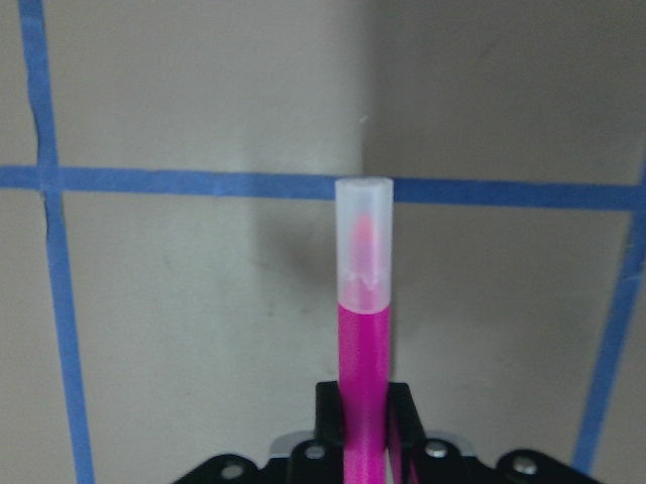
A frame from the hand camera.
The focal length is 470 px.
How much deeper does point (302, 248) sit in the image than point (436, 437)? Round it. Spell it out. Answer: Eight centimetres.
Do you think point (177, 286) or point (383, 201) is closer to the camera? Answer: Point (383, 201).
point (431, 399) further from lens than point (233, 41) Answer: Yes.
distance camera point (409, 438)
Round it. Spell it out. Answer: Twelve centimetres.
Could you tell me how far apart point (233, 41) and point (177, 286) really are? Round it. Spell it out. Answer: Ten centimetres.
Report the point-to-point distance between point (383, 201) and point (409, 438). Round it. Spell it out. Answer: Seven centimetres.
